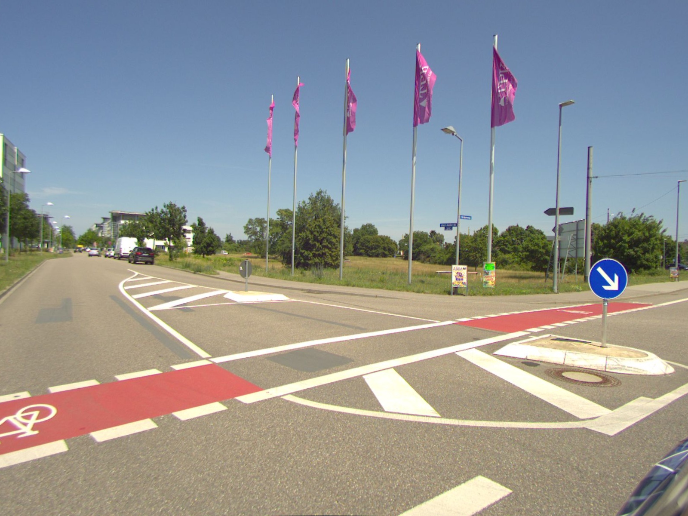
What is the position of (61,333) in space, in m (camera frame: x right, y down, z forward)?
(-5.23, 1.34, 7.70)

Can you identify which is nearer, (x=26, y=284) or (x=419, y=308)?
(x=419, y=308)

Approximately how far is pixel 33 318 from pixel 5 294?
619 cm

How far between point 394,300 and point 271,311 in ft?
17.3

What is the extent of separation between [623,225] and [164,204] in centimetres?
7398

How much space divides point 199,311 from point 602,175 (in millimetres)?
29248

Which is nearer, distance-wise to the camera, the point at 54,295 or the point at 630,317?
the point at 630,317

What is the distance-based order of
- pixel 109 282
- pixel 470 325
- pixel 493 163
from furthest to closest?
pixel 493 163
pixel 109 282
pixel 470 325

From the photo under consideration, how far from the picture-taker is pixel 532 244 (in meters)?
68.1

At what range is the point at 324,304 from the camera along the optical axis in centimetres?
1269

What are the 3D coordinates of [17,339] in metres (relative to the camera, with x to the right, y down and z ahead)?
(-5.63, 1.35, 7.14)

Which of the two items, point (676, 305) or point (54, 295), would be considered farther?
point (676, 305)

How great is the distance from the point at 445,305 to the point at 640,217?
7697 cm

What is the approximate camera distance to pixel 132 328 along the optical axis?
26.9 ft

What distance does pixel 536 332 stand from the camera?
8.85 meters

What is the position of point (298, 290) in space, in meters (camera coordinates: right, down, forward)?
(-1.93, 1.33, 17.85)

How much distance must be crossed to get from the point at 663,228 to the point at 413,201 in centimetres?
7016

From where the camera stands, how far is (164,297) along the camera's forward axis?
13193 millimetres

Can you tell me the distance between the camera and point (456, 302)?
15.1 meters

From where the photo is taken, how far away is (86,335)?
7555 mm

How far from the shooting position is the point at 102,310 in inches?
415

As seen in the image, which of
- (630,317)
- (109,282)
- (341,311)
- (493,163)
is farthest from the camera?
(493,163)

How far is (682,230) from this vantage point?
39.3m
